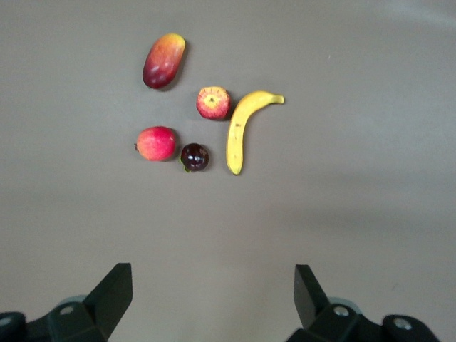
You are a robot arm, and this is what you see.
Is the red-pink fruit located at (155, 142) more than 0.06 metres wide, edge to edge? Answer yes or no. Yes.
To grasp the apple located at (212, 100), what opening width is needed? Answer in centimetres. Roughly 6.7 centimetres.
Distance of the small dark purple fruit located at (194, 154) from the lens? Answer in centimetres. Roughly 57.4 centimetres.
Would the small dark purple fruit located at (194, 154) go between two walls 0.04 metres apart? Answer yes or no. No.
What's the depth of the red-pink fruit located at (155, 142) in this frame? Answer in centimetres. Roughly 56.1 centimetres.
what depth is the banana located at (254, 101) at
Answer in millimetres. Roughly 564 millimetres.
